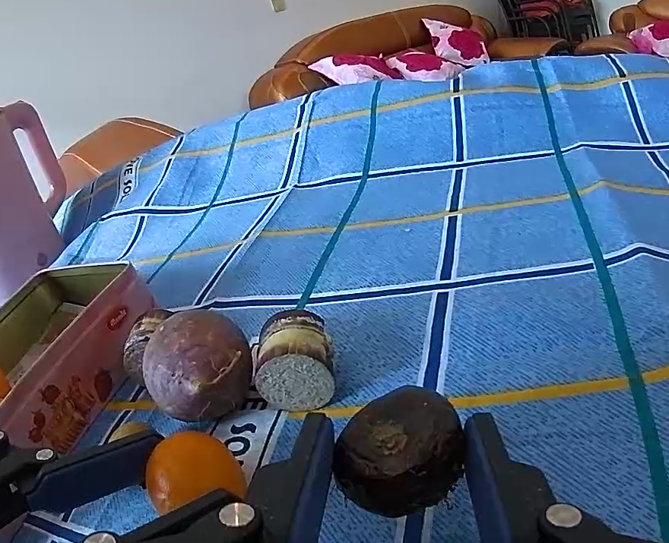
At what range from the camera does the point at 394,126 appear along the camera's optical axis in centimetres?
39.7

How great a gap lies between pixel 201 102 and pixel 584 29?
10.045 ft

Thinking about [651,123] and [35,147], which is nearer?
[651,123]

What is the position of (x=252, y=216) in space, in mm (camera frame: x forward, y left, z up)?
(384, 68, 46)

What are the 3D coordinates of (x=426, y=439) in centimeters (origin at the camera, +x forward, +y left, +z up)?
(10.5, -2.2, -4.0)

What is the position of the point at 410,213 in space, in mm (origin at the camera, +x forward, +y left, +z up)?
(308, -51, 39)

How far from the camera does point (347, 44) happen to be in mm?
2581

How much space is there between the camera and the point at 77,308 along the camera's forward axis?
337 mm

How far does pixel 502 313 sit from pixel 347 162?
23.7 cm

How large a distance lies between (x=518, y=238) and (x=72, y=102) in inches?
95.38

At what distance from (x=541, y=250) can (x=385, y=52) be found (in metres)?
2.82

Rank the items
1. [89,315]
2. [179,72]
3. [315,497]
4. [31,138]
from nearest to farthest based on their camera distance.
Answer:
1. [315,497]
2. [89,315]
3. [31,138]
4. [179,72]

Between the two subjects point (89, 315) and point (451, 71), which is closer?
point (89, 315)

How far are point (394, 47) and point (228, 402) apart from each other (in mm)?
2970

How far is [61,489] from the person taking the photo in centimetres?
12.5

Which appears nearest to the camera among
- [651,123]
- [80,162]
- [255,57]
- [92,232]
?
[651,123]

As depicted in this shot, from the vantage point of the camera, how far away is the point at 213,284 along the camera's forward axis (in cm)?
30.6

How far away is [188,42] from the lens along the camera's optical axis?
228.0 centimetres

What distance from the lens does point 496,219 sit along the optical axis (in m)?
0.27

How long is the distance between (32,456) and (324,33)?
286.2 centimetres

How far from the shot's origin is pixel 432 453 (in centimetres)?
10.3

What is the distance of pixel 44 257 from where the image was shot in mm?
480

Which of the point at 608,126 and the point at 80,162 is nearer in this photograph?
the point at 608,126
